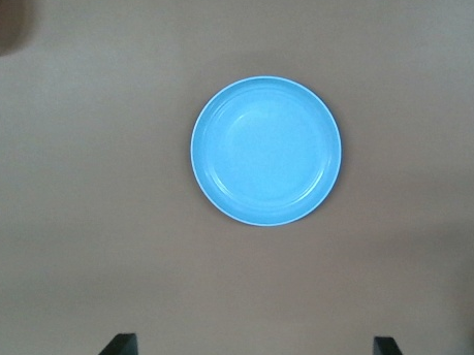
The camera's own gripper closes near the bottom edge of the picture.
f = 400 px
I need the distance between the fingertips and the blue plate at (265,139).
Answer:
Approx. 40.7cm.
